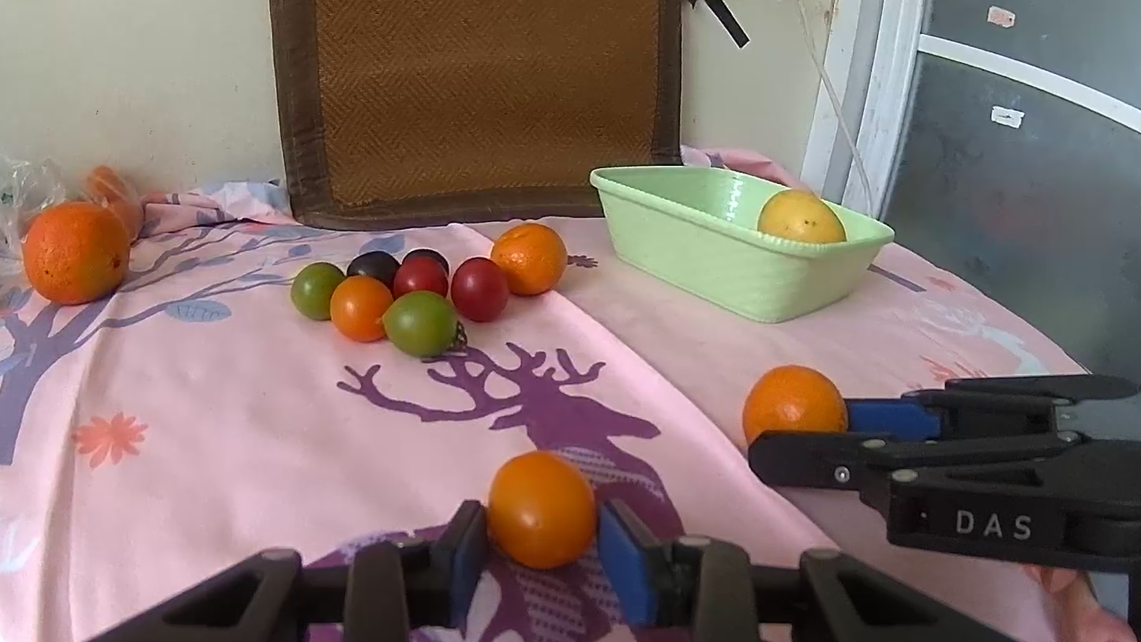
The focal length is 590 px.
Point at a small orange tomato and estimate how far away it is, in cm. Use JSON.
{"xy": [541, 519], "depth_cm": 14.6}
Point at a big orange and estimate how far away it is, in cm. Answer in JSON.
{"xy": [75, 253], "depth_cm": 24.3}
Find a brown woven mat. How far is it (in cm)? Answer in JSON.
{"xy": [474, 48], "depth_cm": 45.0}
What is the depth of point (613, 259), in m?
0.383
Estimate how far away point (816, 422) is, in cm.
19.0
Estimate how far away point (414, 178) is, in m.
0.484
